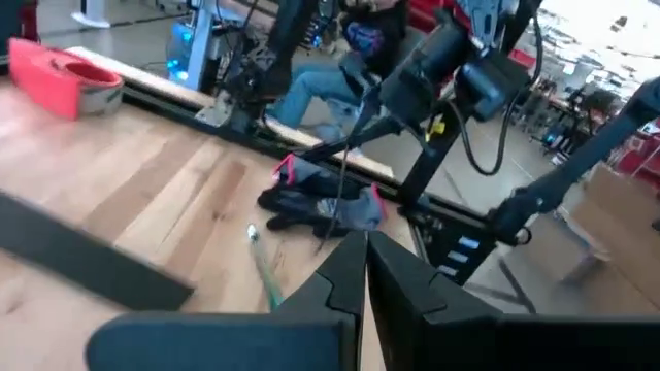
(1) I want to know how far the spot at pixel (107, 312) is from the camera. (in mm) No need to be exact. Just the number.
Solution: 296
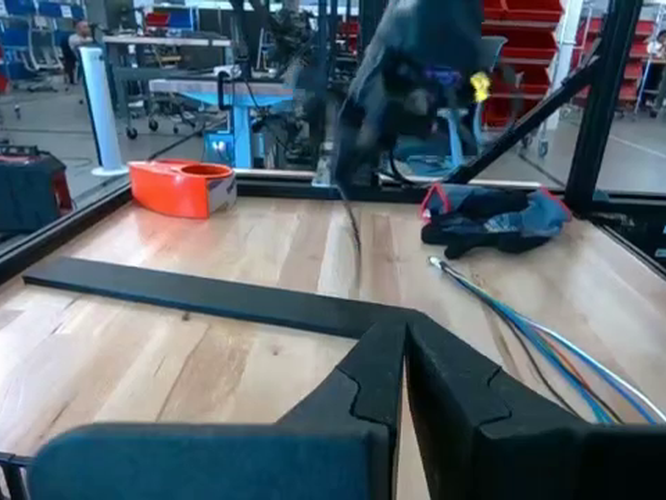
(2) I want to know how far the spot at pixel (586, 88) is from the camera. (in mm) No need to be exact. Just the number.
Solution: 737
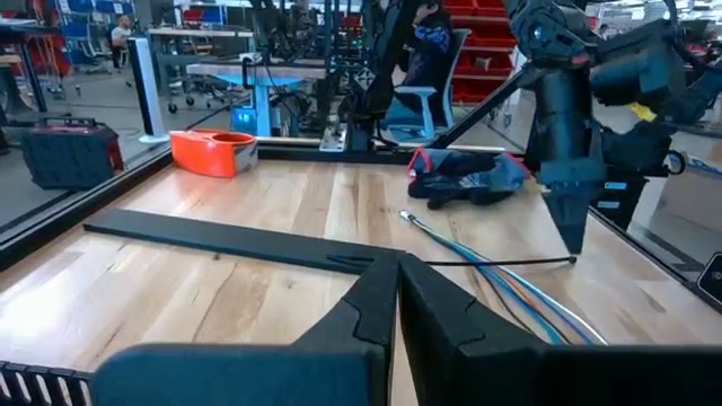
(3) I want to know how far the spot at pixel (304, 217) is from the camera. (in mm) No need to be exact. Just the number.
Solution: 525
